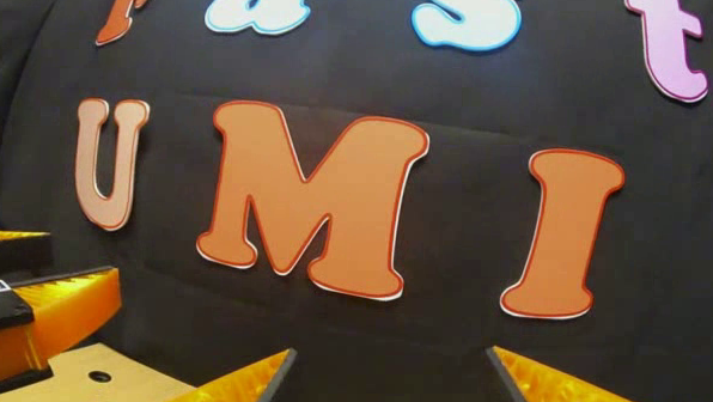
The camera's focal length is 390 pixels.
From the look of it, the spot at pixel (504, 212) is 54.0 centimetres from the camera.
The estimated depth of the spot at pixel (400, 372) from the camera is 57.6 centimetres.
Of the two, the spot at pixel (650, 221) and the spot at pixel (195, 24), the farther is the spot at pixel (195, 24).
The distance between the lens and the spot at pixel (550, 16) is 51.9 centimetres.
In this image, the depth of the spot at pixel (263, 294) is roughly 61.8 centimetres.
